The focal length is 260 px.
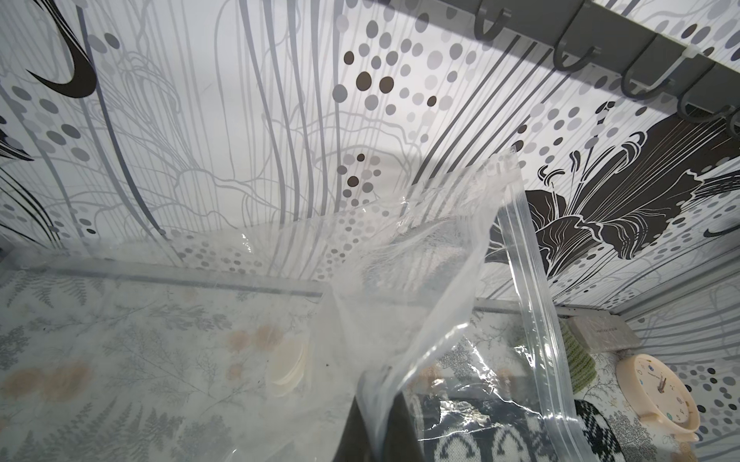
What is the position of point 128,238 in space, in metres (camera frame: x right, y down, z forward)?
(-0.356, 0.008, 0.376)

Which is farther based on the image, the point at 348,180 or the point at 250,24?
the point at 348,180

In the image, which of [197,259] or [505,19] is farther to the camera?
[197,259]

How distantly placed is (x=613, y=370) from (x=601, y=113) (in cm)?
51.9

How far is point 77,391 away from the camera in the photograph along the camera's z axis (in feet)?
0.980

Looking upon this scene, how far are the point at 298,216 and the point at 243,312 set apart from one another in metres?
0.168

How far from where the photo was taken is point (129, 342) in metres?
0.339

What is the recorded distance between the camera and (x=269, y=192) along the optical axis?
1.102 feet

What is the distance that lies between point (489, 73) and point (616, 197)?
29.8cm

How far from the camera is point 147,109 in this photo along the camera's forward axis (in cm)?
25.0

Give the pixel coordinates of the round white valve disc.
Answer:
(288, 368)

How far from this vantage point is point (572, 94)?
0.269 m

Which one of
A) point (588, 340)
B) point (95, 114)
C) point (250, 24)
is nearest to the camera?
point (250, 24)

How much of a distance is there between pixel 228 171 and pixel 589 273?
668 mm

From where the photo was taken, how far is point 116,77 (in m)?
0.229

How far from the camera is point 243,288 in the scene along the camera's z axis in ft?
1.416

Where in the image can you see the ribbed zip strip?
(533, 304)

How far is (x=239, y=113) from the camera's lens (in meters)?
0.260

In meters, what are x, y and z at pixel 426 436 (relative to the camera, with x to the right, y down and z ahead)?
(0.065, 0.243, 0.331)
